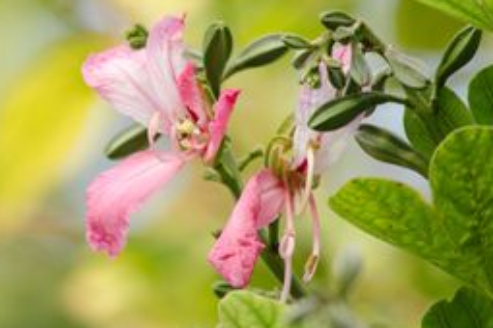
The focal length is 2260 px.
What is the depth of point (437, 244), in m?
0.75
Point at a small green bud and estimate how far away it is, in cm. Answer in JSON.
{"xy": [347, 110], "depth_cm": 74.5}
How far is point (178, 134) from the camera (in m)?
0.80
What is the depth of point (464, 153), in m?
0.72
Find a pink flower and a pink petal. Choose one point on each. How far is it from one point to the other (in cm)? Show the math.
Pink flower: pixel (285, 191), depth ≈ 79.0 cm
Pink petal: pixel (246, 228), depth ≈ 76.2 cm
Offset across the image ≈ 2.0 cm
Depth offset = 79.0 - 76.2 = 2.8 cm
Total distance = √(offset across the image² + depth offset²) = √(2.0² + 2.8²) = 3.4 cm
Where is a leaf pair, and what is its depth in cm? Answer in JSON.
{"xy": [461, 207], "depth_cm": 74.1}
